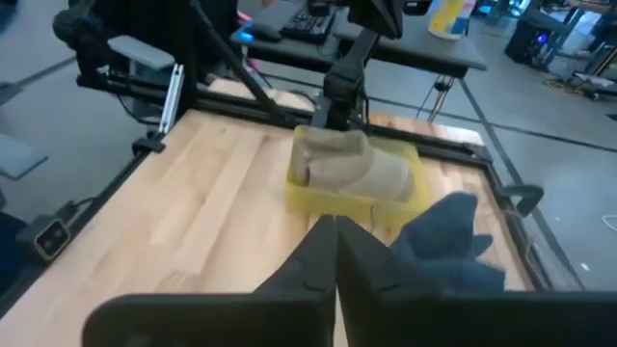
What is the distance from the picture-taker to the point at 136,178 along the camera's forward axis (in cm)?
56.2

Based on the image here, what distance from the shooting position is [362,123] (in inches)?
27.56

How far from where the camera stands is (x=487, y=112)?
9.601ft

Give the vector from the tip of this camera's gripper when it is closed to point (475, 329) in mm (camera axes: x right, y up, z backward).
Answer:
(9, 0, 73)

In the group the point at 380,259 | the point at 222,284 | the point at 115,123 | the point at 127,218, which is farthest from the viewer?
the point at 115,123

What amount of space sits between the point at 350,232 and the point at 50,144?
2.181 metres

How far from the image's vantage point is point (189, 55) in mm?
675

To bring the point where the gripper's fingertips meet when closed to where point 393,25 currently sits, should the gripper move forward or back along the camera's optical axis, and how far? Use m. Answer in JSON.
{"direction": "forward", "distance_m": 0.289}

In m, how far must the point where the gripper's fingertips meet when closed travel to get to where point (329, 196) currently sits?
0.411

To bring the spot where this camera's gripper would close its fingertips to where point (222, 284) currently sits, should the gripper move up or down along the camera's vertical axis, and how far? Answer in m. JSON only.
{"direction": "down", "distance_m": 0.135}

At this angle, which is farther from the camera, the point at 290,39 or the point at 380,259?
the point at 290,39

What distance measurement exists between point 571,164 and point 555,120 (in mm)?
823

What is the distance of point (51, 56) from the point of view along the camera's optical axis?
97.41 inches

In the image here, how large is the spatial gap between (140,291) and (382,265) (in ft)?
1.436

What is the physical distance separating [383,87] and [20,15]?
3.452 m

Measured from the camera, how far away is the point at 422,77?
3.248 meters

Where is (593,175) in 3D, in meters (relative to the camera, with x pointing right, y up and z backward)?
(2.155, -0.007, -2.345)

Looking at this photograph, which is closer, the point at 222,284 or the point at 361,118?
the point at 222,284

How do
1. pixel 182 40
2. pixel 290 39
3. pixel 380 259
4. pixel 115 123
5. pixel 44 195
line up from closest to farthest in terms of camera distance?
pixel 380 259 < pixel 182 40 < pixel 290 39 < pixel 44 195 < pixel 115 123

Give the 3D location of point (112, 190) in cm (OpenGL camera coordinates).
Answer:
(-33.5, -2.6, -53.4)

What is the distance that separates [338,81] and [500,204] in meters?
0.425

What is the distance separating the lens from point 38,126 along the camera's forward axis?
1.815 m

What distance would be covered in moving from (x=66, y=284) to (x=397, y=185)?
1.701 ft

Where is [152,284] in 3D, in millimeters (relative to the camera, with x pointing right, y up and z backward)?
(-209, -148, -421)

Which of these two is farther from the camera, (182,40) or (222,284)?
(182,40)

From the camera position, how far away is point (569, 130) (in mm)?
2885

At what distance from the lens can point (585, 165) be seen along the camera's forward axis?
244.0 cm
